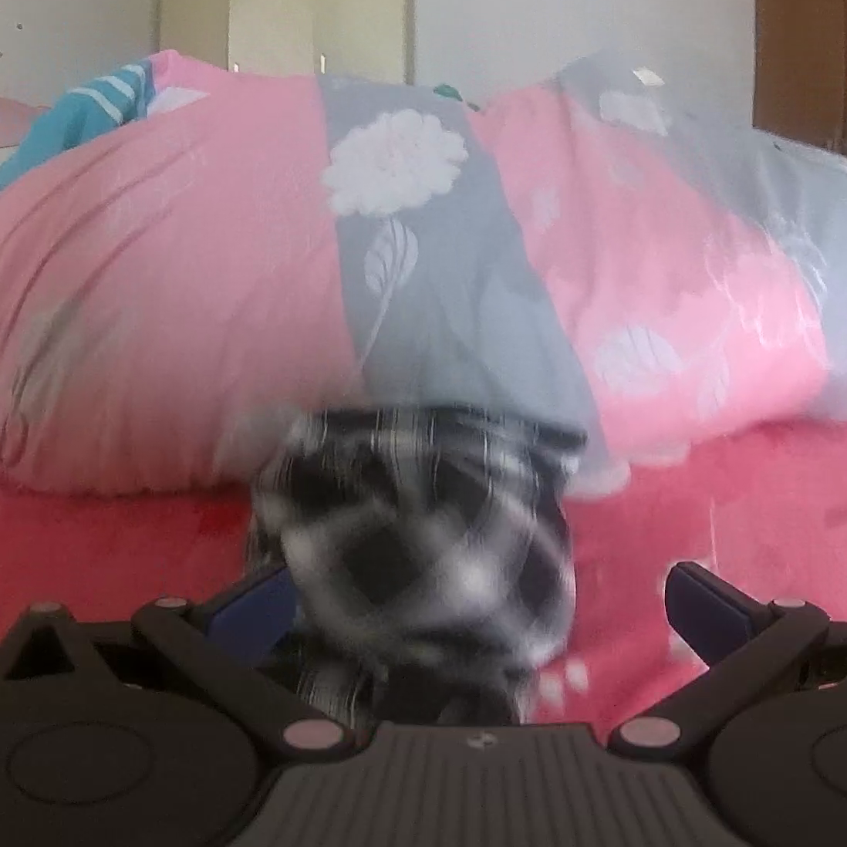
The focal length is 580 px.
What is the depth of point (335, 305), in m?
0.360
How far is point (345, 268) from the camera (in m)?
0.365
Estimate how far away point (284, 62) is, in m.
1.801
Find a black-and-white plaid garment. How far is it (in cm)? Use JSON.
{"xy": [416, 527], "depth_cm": 24.8}
